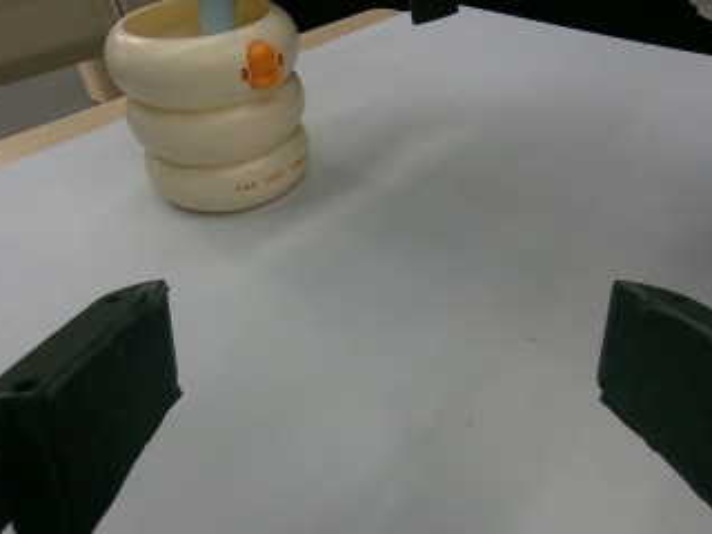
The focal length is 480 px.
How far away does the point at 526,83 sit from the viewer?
41.9 centimetres

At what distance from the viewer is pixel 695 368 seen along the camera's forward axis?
7.3 centimetres

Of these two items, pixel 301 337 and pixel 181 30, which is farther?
pixel 181 30

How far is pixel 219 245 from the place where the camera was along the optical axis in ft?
0.900

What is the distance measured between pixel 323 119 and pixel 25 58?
5.023 feet

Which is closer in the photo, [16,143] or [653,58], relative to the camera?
[16,143]

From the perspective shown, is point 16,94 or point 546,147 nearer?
point 546,147

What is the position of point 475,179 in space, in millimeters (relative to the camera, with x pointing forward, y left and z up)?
(316, -78, 57)

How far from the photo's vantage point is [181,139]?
25.5 centimetres

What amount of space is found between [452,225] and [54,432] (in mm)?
245

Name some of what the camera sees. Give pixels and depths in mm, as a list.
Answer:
- cup (219,123): 251 mm

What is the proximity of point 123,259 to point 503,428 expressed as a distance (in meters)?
0.216

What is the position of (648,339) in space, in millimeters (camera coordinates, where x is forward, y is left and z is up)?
(81, -49, -12)

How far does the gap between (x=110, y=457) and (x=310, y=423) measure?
0.128m

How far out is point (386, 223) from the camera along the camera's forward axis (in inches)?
11.21

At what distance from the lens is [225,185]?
0.897ft

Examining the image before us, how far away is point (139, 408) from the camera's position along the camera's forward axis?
3.16 inches

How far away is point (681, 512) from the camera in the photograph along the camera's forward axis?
0.166 m
